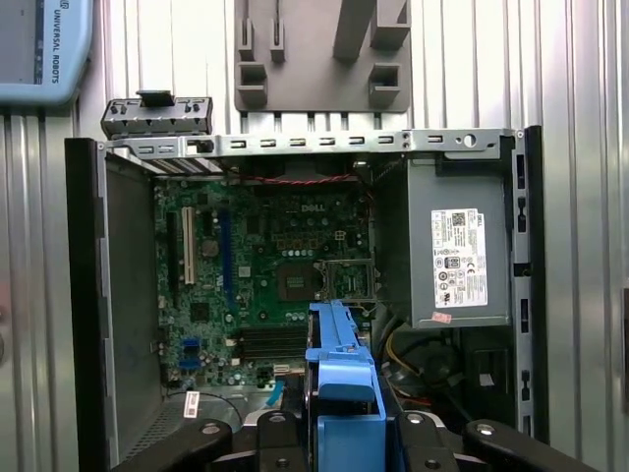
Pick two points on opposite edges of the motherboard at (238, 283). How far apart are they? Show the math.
Real span ≈ 24.6 cm
Endpoints: (158, 283), (375, 283)
Span in the image = 375 - 158 = 217 px
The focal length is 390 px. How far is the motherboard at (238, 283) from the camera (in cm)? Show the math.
Distance = focal length * real span / span in the image = 390 * 24.6 / 217 = 44.2 cm
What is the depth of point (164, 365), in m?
0.441
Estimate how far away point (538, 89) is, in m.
0.472
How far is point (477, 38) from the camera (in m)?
0.470
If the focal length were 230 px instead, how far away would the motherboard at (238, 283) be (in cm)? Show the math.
Distance = focal length * real span / span in the image = 230 * 24.6 / 217 = 26.1 cm
